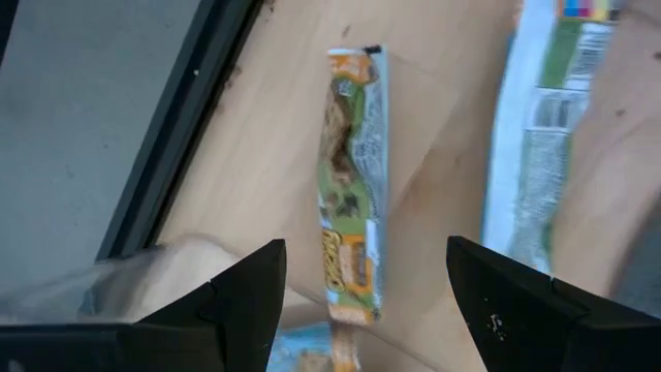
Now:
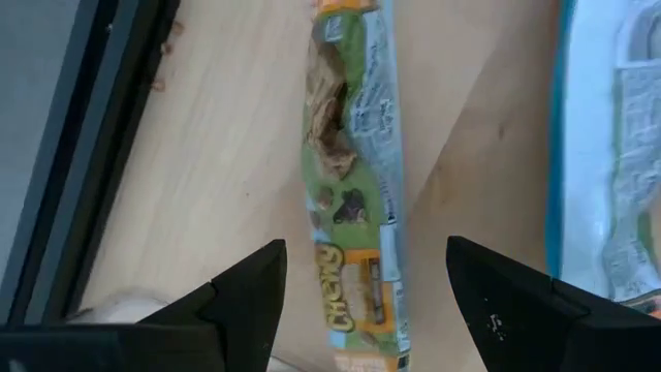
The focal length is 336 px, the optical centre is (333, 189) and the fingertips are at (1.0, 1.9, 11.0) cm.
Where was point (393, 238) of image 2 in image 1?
[375, 230]
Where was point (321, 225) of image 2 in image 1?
[327, 217]
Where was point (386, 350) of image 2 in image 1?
[365, 307]
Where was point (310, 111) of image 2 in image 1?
[326, 138]
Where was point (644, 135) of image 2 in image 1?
[541, 176]
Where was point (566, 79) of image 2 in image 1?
[495, 134]
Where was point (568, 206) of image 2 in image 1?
[491, 216]
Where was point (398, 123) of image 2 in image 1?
[385, 152]
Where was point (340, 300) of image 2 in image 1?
[336, 269]
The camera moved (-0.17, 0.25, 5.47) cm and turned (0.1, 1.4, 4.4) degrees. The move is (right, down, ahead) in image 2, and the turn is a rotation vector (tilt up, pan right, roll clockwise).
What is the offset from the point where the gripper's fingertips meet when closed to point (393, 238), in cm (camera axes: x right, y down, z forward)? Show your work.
Match in image 1: (375, 230)
Lens distortion: small
Without the rotation = (375, 230) rotated by (-0.1, -1.4, -4.4) degrees = (370, 227)
Parallax in x = 370 - 393 = -23 px
Pixels from centre = 370 - 333 = 37 px
Depth = (focal length * move right - pixels from centre * move ahead) / parallax = (336 * (-0.17) - 37 * 5.47) / (-23) = (-57.12 - 202.39) / (-23) = -259.51 / (-23) = 11.3 cm
Right of the camera = (x - centre x) * depth / focal length = (393 - 333) * 11.3 / 336 = 2.0 cm
Down from the camera = (y - centre y) * depth / focal length = (238 - 189) * 11.3 / 336 = 1.6 cm
From the fingertips = (right, down, depth) - fingertips = (2.0, 1.6, 11.3) - (1.0, 1.9, 11.0) = (1.0, -0.3, 0.3) cm
If I closed now, would that point be between the fingertips? yes
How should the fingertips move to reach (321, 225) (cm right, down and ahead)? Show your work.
Match in image 1: (327, 217)
Lens distortion: small
Without the rotation = (327, 217) rotated by (-0.1, -1.4, -4.4) degrees = (321, 218)
Parallax in y = 218 - 225 = -7 px, too small to triangulate
Depth ≈ 11.0 cm
Right of the camera = (x - centre x) * depth / focal length = (321 - 333) * 11.0 / 336 = -0.4 cm
Down from the camera = (y - centre y) * depth / focal length = (225 - 189) * 11.0 / 336 = 1.2 cm
From the fingertips = (right, down, depth) - fingertips = (-0.4, 1.2, 11.0) - (1.0, 1.9, 11.0) = (-1.4, -0.7, 0.0) cm
If I closed now, would that point be between the fingertips? yes
